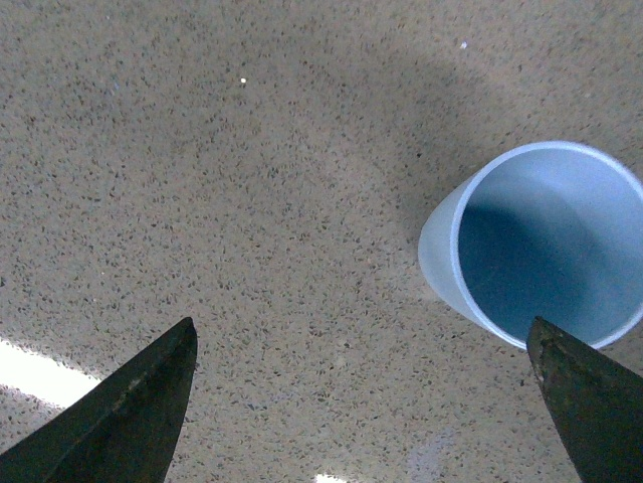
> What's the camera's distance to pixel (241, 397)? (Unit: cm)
23.7 cm
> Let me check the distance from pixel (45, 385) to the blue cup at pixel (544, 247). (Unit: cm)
29.2 cm
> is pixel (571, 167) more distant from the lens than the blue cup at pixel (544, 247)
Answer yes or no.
No
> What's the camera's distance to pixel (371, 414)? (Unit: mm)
236 mm
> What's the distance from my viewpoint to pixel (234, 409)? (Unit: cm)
23.7 cm
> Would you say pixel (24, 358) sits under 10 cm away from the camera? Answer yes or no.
No
